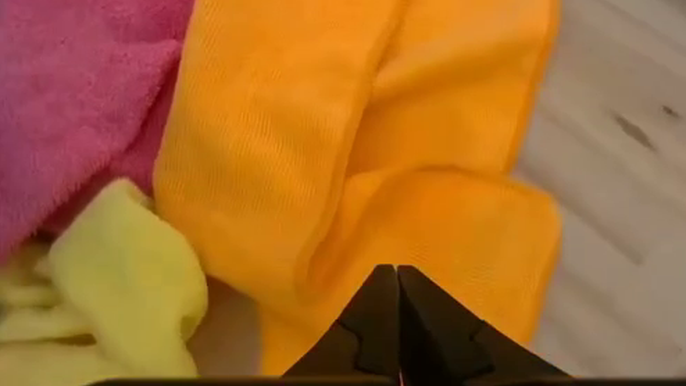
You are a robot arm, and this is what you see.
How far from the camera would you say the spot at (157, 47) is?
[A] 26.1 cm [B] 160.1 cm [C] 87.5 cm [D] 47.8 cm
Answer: A
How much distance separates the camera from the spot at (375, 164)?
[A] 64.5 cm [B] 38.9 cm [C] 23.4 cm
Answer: C
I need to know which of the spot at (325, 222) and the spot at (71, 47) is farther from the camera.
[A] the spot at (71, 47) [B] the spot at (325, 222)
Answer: A
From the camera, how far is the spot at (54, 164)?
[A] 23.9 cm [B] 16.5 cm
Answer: A
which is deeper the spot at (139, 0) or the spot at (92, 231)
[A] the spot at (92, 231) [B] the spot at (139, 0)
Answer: B
